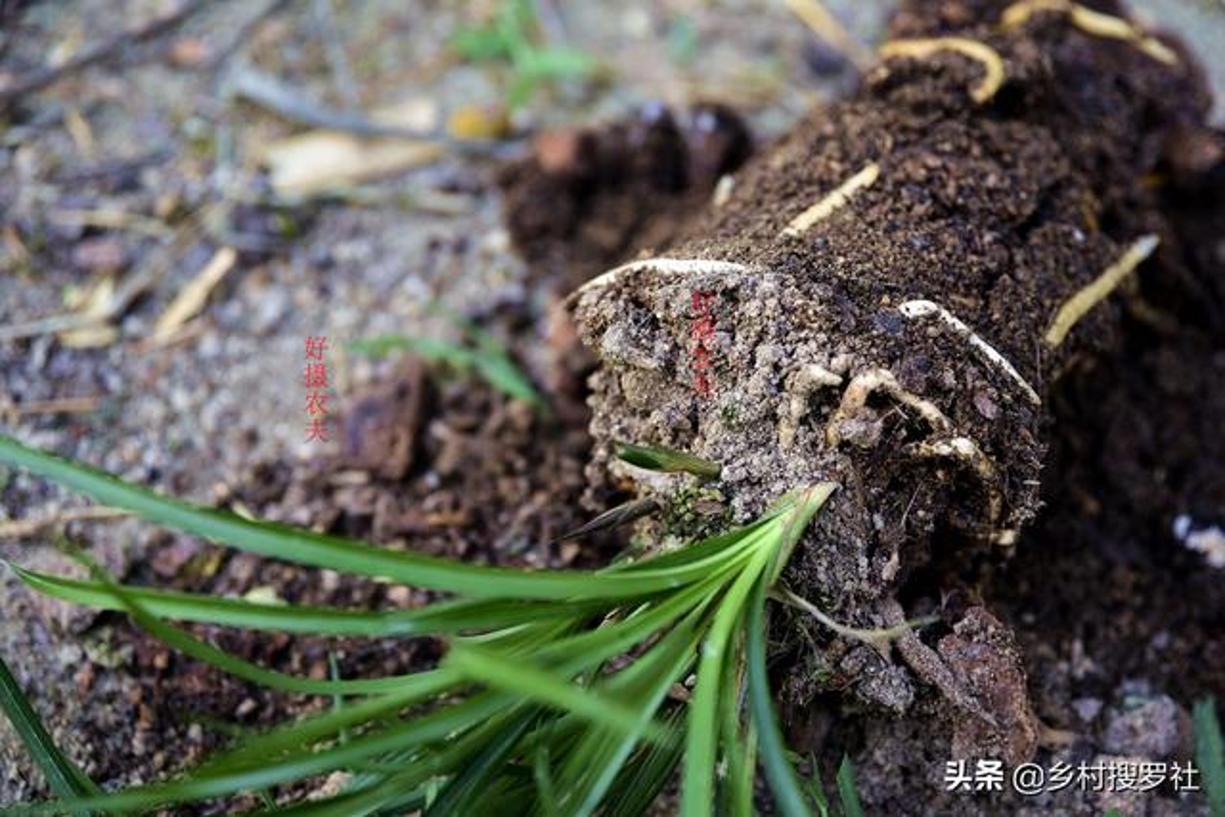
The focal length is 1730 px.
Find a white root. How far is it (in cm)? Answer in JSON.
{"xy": [667, 268], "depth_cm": 33.2}
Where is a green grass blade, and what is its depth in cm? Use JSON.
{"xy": [238, 662], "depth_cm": 28.6}
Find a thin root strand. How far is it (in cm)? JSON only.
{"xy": [971, 339], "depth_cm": 32.6}
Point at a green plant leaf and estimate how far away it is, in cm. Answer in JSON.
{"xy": [540, 687], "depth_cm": 25.0}
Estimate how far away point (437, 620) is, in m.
0.29
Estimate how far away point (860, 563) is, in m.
0.31
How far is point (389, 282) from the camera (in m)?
0.45
